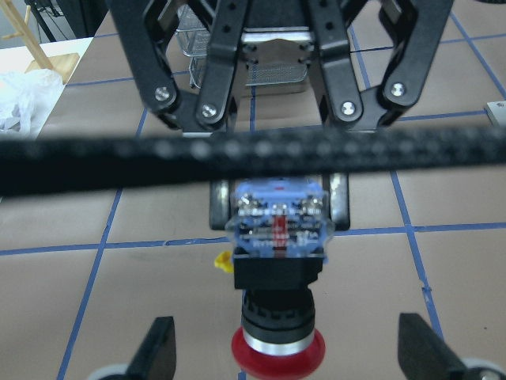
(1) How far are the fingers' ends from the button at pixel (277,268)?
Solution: Roughly 4.9 centimetres.
